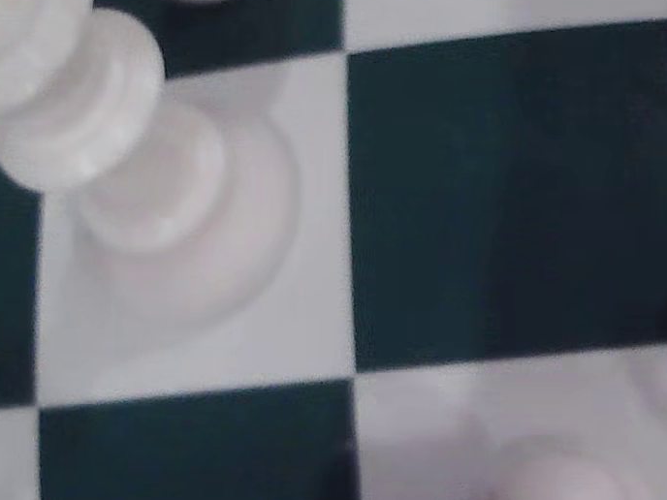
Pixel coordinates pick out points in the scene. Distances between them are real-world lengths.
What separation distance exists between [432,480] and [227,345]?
0.026 meters

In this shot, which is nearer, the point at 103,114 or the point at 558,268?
the point at 103,114

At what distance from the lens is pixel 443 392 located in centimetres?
11.8

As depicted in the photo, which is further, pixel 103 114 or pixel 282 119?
pixel 282 119

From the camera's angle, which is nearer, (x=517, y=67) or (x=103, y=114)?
(x=103, y=114)

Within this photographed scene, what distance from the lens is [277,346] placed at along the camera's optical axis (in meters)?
0.124

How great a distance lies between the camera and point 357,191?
0.127 m

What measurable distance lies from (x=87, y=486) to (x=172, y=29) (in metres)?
0.054

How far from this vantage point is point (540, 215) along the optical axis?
12.1 cm

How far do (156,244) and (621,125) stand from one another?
0.162 feet

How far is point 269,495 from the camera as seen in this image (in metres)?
0.119

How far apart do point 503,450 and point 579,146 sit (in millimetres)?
33

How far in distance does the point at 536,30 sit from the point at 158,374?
0.055 m

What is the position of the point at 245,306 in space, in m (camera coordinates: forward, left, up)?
(0.126, 0.009, -0.006)

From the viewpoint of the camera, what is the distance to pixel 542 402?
0.116m

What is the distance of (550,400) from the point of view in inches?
4.54

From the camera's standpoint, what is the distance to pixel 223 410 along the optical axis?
12.3 cm

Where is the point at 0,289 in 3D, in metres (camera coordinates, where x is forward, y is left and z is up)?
(0.134, 0.040, -0.004)

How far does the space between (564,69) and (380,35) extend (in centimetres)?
2.1

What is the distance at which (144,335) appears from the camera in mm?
128

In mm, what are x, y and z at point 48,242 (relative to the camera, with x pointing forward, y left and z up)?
(134, 33, 1)
